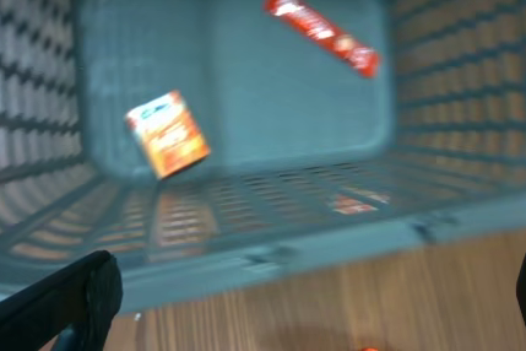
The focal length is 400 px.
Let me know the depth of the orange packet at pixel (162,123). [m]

0.395m

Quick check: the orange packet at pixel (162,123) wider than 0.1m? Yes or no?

no

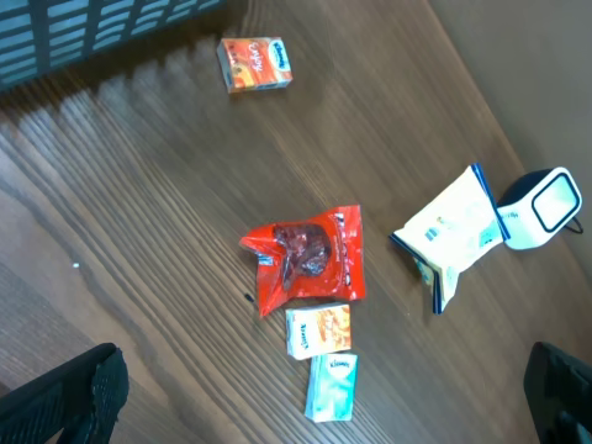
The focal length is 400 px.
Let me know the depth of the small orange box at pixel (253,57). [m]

0.436m

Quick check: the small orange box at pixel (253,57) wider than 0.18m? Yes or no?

no

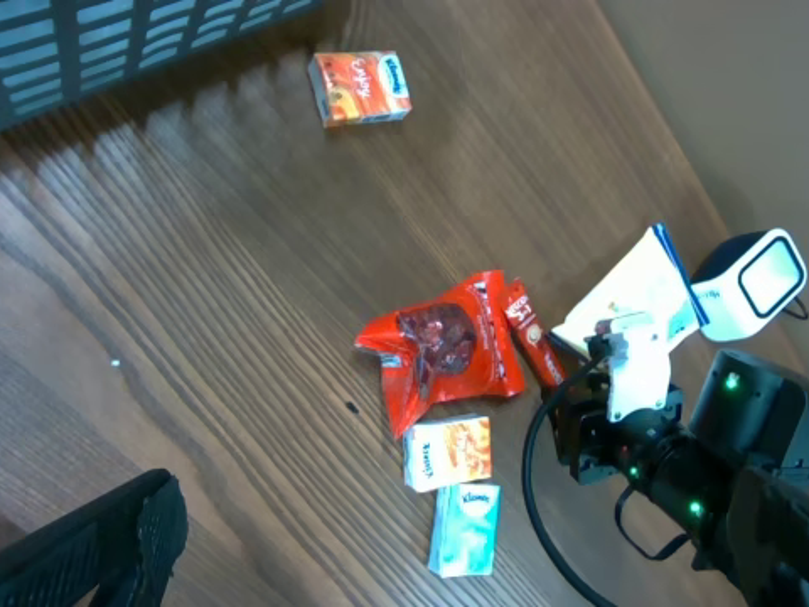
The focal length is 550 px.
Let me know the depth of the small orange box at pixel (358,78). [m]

0.436m

